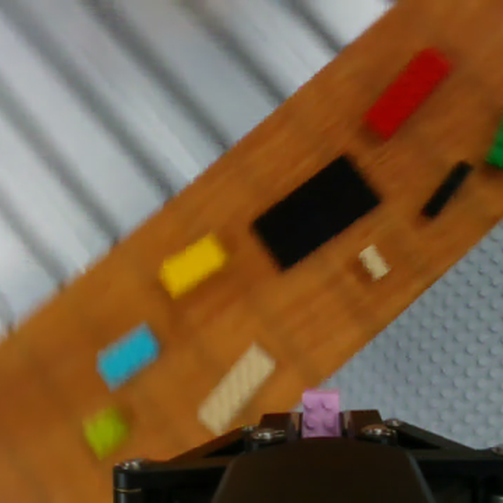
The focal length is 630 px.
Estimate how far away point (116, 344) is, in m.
0.343
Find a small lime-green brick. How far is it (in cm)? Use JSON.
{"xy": [104, 425], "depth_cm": 33.5}
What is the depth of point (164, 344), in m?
0.339
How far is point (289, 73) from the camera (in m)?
0.336
